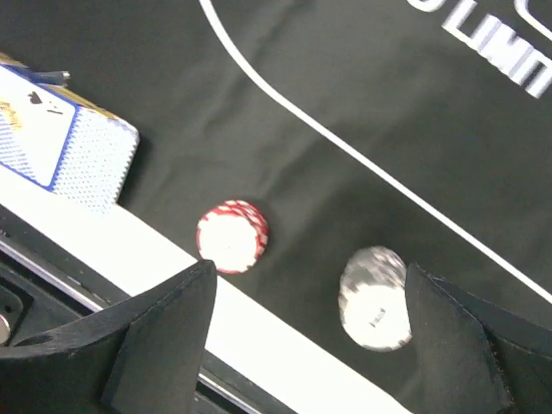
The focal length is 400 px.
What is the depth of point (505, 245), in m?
0.26
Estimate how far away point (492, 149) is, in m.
0.25
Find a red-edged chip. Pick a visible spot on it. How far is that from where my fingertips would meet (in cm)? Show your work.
Where the fingertips would meet: at (310, 270), depth ~ 14.9 cm
Red-edged chip: at (232, 232), depth ~ 25.0 cm
Ahead = object depth - fingertip depth = 25.0 - 14.9 = 10.1 cm
Right of the fingertips ~ -5.1 cm
Down from the fingertips ~ -1.1 cm
Distance = sqrt(ahead**2 + right**2 + down**2) = sqrt(10.1**2 + (-5.1)**2 + (-1.1)**2) = 11.4 cm
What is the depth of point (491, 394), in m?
0.08
